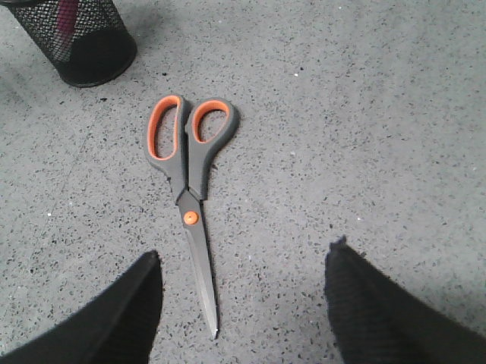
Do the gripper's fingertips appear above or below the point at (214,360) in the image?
above
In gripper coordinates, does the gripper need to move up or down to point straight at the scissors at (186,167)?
down
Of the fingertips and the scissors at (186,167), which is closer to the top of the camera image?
the scissors at (186,167)
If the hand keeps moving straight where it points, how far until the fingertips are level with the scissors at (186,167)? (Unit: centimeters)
17.5 cm
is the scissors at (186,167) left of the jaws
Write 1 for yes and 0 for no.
1
